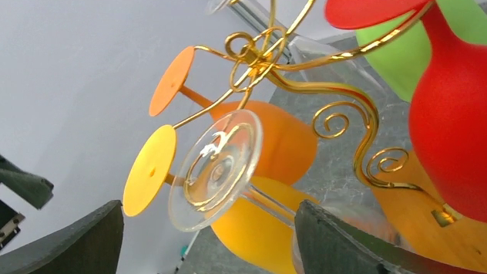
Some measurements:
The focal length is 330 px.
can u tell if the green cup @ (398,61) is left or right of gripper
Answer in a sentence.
In this image, the green cup @ (398,61) sits on the gripper's right.
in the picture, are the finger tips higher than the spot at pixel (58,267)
Yes.
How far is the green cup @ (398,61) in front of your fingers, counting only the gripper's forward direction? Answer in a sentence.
Looking down the gripper's axis, the fingertips are behind the green cup @ (398,61) by 136 millimeters.
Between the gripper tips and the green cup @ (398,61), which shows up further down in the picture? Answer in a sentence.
In the picture, the gripper tips appear further down.
